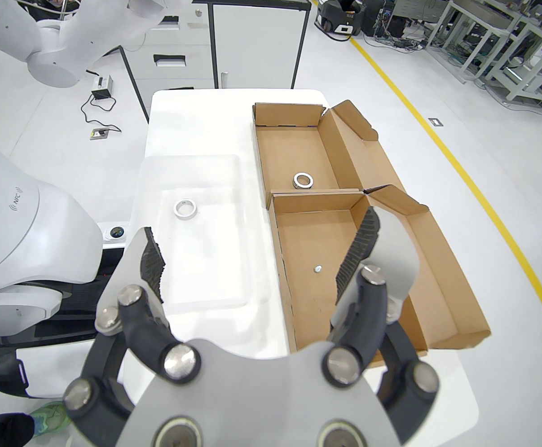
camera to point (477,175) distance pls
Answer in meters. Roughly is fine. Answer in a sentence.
I'd say 1.75 m.
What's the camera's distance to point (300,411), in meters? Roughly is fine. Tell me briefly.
About 0.05 m.
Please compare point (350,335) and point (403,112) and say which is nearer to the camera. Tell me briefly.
Point (350,335), by the look of it.
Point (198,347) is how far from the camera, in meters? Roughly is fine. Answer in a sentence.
It's about 0.06 m away.
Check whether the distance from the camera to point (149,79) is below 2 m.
Yes
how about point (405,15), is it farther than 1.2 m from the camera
Yes
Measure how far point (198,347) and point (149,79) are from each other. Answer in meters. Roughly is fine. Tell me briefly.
About 1.22 m, straight-line.
